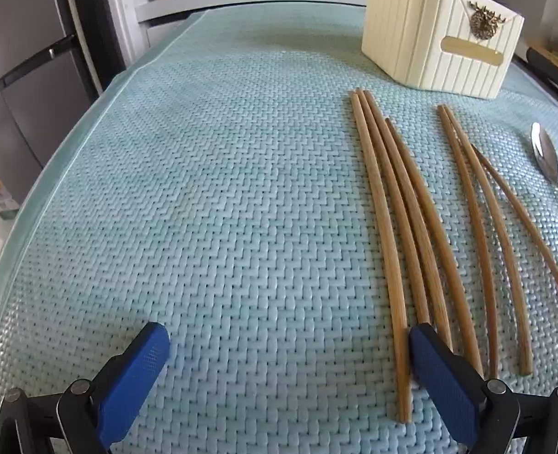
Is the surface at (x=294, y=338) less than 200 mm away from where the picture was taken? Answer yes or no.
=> Yes.
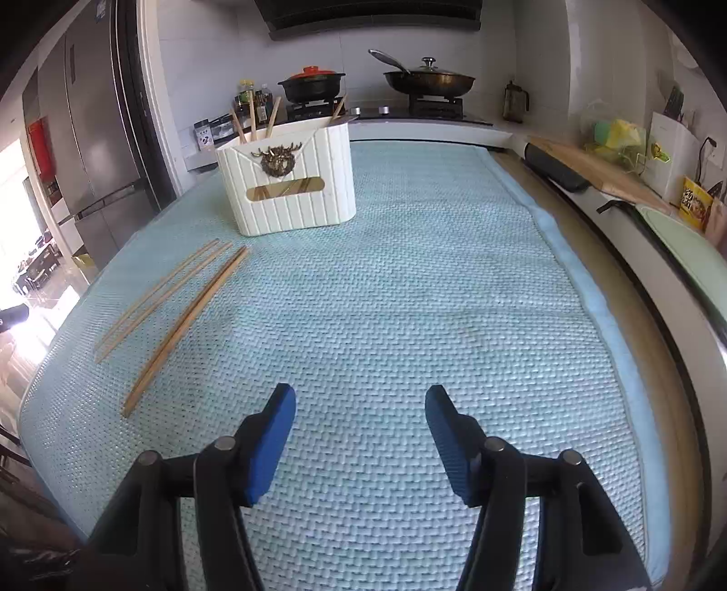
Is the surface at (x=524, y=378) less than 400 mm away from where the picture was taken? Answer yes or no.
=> Yes.
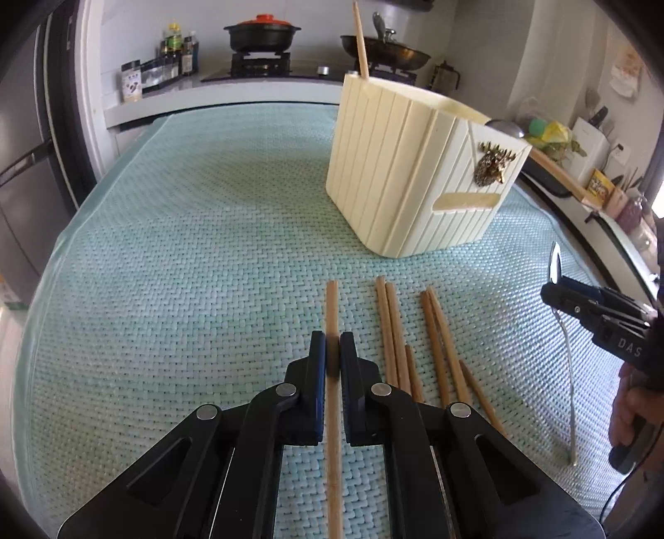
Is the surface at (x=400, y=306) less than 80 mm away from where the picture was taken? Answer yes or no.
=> No.
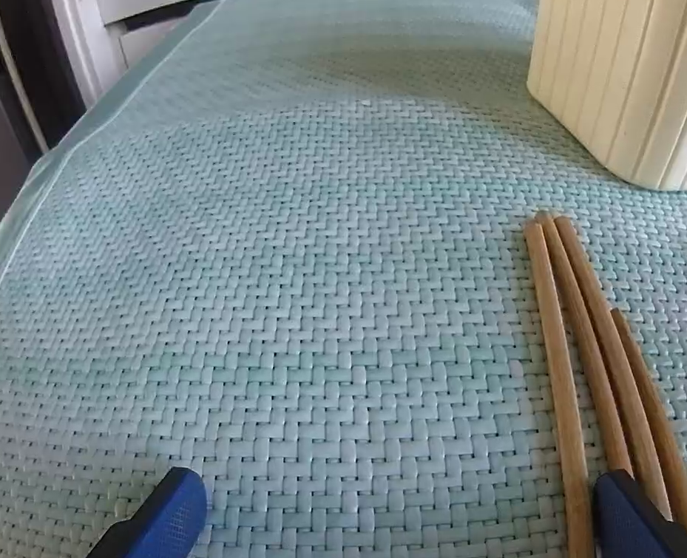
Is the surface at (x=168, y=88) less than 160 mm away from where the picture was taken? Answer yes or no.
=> No.
